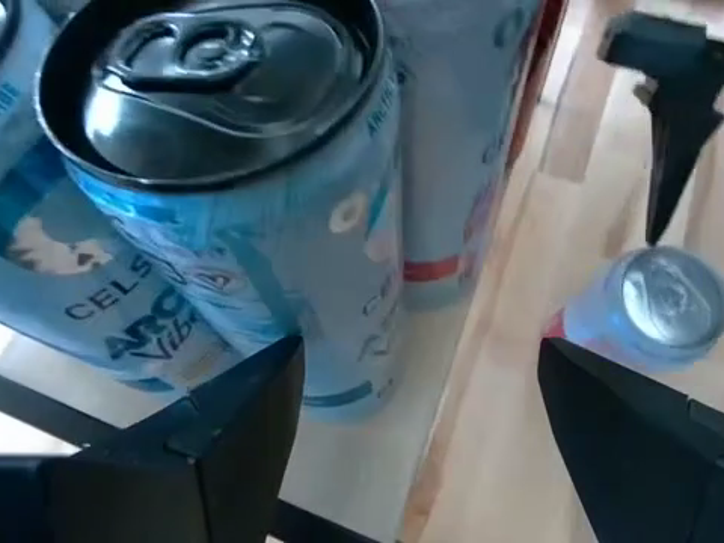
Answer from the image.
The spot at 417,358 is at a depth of 21 cm.
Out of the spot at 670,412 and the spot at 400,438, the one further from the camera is the spot at 400,438.
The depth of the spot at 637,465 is 7 cm.
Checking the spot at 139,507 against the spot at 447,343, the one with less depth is the spot at 139,507.
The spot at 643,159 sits 42 cm from the camera.
